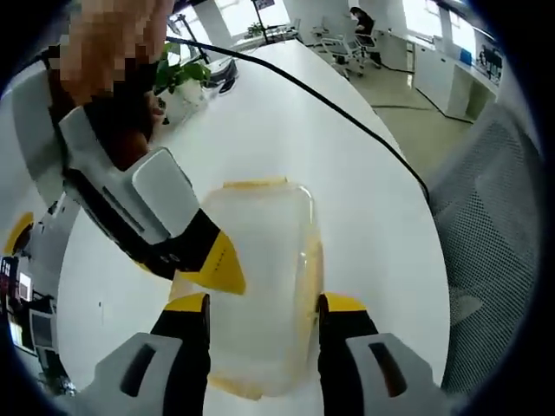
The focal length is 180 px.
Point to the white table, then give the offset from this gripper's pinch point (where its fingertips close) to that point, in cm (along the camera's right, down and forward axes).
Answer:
(285, 112), offset (2.9, -25.8, 22.7)

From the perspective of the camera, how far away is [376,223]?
18.9 cm

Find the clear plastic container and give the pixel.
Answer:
(260,251)

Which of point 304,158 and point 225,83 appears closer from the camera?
point 304,158

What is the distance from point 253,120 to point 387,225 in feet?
1.080

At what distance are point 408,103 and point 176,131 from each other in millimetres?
2342

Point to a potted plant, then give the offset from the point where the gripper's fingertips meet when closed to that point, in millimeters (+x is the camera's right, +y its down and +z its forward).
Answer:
(178, 74), offset (-286, -463, 262)

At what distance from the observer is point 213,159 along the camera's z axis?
1.083 feet

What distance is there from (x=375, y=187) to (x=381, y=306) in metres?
0.145

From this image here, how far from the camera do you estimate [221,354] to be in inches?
6.16

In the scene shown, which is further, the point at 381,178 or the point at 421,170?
the point at 421,170

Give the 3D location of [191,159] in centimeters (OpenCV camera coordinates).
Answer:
(-17.8, -11.0, 35.9)

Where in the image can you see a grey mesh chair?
(494, 225)

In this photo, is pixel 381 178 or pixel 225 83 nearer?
pixel 381 178

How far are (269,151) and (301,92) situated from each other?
23.2cm

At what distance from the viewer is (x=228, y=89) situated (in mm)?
546

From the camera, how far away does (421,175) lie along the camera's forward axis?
1.020 meters

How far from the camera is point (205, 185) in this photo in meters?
0.297

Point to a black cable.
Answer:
(346, 114)

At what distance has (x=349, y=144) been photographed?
0.852 feet

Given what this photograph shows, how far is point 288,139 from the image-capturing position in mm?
300

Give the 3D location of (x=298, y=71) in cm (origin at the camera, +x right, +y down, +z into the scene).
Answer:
(8.5, -46.7, 48.6)
